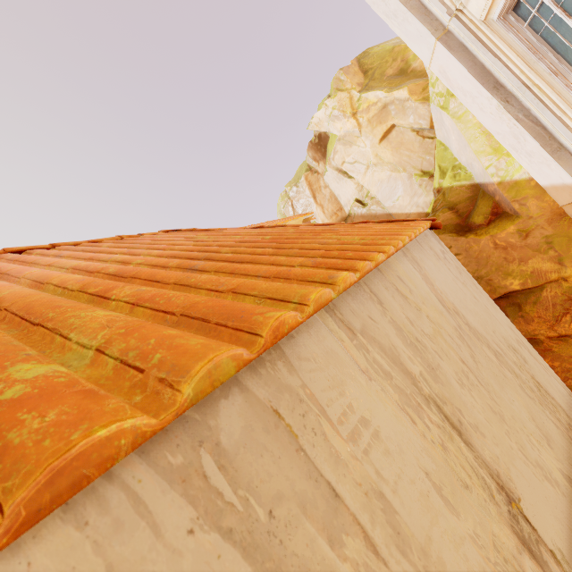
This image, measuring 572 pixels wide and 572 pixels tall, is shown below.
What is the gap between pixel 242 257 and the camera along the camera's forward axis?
1861 mm

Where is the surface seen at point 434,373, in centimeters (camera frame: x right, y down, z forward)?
(74, 43, 142)

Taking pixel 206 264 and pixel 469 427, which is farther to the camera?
pixel 206 264

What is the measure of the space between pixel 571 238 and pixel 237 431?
9295 mm

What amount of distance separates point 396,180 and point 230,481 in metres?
16.4

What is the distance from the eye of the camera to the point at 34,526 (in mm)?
396

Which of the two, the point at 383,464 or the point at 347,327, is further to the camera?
the point at 347,327

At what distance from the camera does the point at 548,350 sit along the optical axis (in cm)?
791

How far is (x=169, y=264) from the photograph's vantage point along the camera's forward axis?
183 cm

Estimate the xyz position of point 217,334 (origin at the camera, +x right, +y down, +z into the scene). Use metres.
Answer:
(-0.20, 0.14, 0.85)

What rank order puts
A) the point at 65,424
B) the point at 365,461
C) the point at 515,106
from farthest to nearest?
the point at 515,106
the point at 365,461
the point at 65,424

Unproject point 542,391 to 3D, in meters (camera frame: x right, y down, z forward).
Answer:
(2.27, 0.93, 2.54)

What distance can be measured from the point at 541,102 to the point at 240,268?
20.2 feet

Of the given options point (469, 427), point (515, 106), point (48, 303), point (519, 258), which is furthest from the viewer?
point (519, 258)

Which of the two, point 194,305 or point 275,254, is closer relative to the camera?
point 194,305

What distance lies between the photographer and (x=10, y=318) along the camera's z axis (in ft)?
3.58

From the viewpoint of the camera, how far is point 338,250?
6.59ft

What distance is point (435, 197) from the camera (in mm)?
11031

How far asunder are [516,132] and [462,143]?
14.1 ft

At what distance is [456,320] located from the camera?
84.3 inches

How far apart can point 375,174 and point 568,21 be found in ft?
39.9

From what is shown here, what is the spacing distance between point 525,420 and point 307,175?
2112 cm

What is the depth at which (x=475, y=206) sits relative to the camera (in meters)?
9.27
